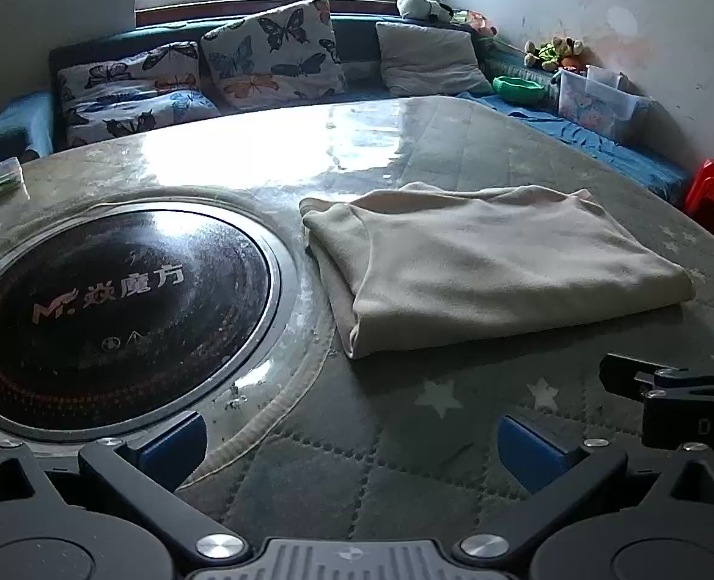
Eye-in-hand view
<question>Camera distance of the round quilted table located at (400, 445)?</question>
<answer>19.7 centimetres</answer>
<question>How far off is the cream garment located at (485, 267) from whoever took this picture?</question>
<answer>27.1 centimetres</answer>
<question>Where along the depth axis is the black inset disc located at (118, 304), counting from the camera?</question>
<answer>26.4 centimetres</answer>
<question>Judge whether the spot at (38, 497) lies more than 4.7 centimetres away from the camera.</question>
<answer>yep</answer>
